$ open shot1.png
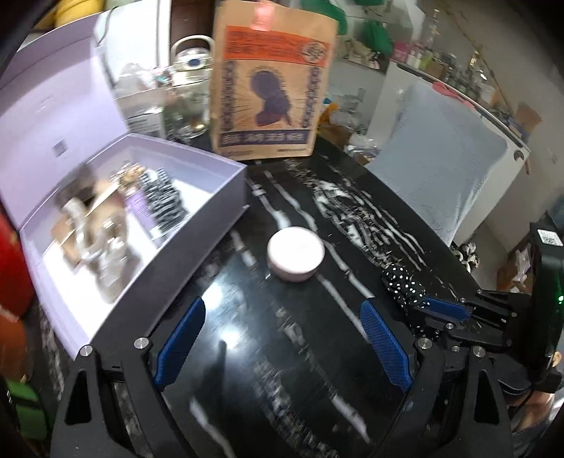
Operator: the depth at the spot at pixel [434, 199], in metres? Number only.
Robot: 0.620
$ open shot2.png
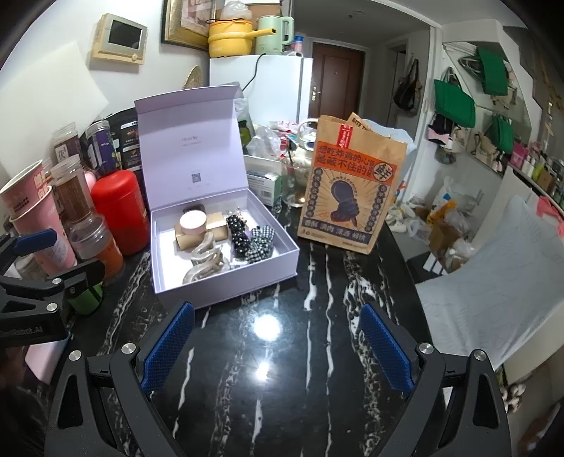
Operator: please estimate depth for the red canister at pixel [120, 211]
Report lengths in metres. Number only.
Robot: 0.310
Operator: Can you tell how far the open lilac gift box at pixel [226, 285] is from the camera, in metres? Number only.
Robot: 0.298
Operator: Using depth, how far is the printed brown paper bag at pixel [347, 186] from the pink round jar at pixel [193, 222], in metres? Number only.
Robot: 0.273
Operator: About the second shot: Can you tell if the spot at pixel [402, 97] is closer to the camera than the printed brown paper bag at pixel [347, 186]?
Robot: no
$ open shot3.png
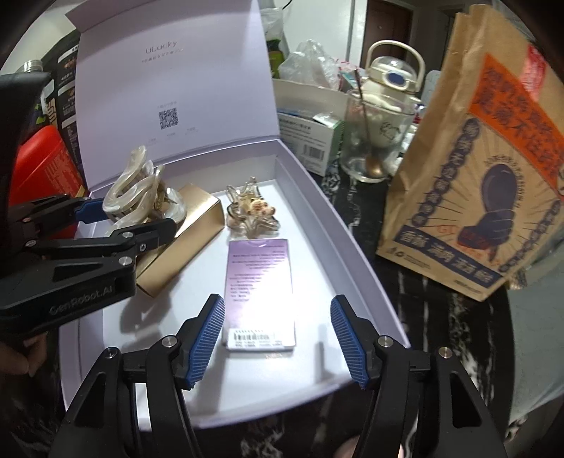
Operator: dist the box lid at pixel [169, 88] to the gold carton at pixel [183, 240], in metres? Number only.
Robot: 0.153
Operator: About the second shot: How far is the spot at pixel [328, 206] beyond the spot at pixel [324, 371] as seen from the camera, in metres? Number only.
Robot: 0.140
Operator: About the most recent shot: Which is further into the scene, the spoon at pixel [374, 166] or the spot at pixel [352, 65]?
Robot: spot at pixel [352, 65]
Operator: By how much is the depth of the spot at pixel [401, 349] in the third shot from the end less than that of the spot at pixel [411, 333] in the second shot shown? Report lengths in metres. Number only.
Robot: 0.207
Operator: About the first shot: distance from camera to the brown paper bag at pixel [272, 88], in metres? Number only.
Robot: 0.230
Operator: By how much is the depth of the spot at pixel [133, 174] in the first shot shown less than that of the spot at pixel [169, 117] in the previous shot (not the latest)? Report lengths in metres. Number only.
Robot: 0.145
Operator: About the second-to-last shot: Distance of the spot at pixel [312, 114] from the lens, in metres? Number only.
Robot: 3.318
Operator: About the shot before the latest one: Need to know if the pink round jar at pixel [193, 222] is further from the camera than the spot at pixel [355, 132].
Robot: yes
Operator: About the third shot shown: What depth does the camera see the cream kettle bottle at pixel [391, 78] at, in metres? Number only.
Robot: 0.211
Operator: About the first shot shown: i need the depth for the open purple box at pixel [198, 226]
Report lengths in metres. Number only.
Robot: 0.167
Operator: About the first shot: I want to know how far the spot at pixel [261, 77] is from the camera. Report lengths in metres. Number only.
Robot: 0.214
